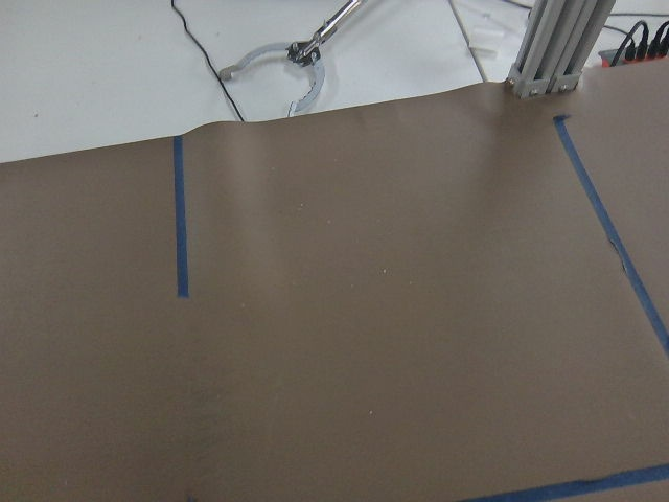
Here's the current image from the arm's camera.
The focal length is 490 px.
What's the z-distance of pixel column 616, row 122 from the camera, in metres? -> 0.505 metres
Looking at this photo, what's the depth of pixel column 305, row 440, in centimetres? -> 38.0 centimetres
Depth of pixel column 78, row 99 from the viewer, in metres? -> 0.693 metres
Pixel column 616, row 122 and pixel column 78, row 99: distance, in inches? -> 27.1 inches
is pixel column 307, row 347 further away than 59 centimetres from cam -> No
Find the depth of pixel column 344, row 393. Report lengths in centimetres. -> 39.5 centimetres
